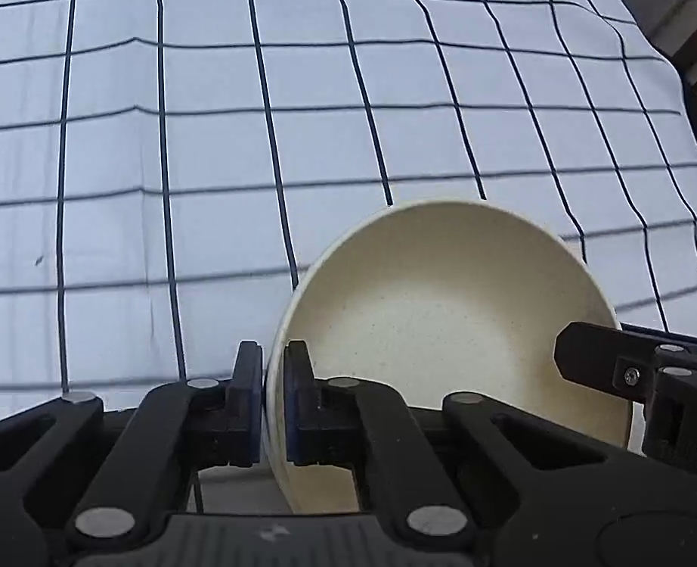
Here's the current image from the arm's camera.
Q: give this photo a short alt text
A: robot gripper at a bowl on a checked cloth
Q: Taking depth into account, what's the distance between pixel column 199, row 246 and pixel column 159, row 154? Measure in centimetres. Tell me briefly.
A: About 4.4 cm apart.
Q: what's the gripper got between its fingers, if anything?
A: it's gripping the rim of a cream-coloured bowl.
Q: Pixel column 390, row 440 or pixel column 97, row 29: which one is farther away from the camera? Answer in a sentence.
A: It's pixel column 97, row 29.
Q: Tell me how far into the scene the checked tablecloth seen at column 126, row 56 sits, measured from the camera. Measure in centimetres. Answer in a sentence.
A: The checked tablecloth seen at column 126, row 56 sits about 22.8 cm away.
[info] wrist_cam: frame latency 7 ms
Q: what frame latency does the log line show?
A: 7 ms
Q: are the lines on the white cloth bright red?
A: no, the lines on the cloth are dark, not red.
Q: how far the checked tablecloth seen at column 126, row 56 from pixel column 17, row 238
Measure in centimetres. Tell me briefly.
A: ~9.8 cm
